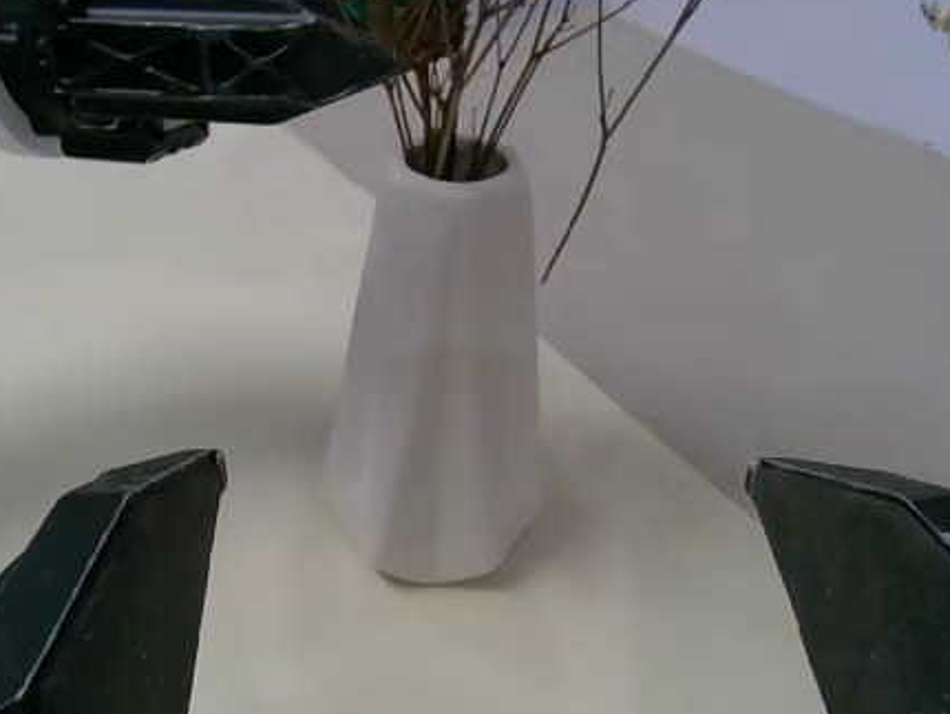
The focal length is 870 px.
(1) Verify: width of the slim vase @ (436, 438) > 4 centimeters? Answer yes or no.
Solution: Yes
